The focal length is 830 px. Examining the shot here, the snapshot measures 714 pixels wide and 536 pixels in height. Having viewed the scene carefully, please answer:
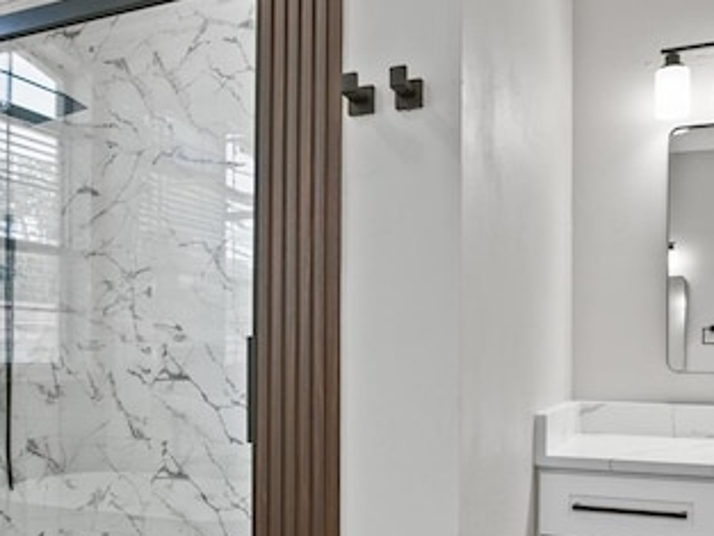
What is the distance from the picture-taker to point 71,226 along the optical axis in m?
2.32

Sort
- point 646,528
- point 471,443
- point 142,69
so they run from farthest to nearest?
point 142,69 > point 646,528 > point 471,443

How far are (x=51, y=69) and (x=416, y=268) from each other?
1326mm

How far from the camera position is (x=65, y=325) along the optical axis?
232cm

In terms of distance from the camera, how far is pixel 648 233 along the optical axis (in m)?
2.47

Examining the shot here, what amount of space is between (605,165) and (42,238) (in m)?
1.64

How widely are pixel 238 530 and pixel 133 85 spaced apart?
122cm

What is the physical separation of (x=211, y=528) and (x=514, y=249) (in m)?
1.07

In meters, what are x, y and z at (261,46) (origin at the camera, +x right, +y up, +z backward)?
(-0.18, 0.43, -1.67)

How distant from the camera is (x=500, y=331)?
173 centimetres

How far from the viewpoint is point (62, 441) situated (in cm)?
235

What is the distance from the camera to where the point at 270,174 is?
164 cm

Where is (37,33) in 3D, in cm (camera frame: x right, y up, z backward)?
(-81, 60, -223)

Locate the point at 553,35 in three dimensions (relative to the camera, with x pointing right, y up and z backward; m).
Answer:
(0.55, 0.65, -2.33)

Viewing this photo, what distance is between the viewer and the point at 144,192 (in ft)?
7.61

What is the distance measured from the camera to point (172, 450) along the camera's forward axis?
2295 millimetres

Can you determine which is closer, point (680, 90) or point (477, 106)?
point (477, 106)

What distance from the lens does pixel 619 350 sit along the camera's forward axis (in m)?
2.48

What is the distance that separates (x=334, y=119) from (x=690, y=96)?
53.6 inches

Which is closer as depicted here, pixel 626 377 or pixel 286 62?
pixel 286 62

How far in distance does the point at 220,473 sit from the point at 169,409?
26cm

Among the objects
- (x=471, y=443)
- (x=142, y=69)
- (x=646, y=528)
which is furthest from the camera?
(x=142, y=69)

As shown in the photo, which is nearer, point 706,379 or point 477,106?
point 477,106
